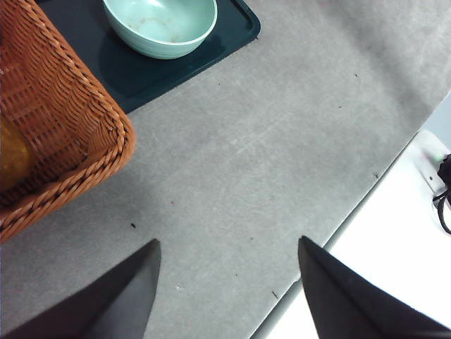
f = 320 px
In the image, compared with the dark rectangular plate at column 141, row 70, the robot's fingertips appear lower.
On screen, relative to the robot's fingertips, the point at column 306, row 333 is lower.
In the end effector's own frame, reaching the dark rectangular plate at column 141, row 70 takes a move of 0.10 m to the left, 0.05 m up and 0.27 m forward.
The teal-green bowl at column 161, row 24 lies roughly 0.35 m from the fingertips.
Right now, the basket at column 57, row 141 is 0.24 m from the gripper tips.
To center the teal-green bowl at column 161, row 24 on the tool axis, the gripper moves 0.09 m to the left and 0.10 m up.
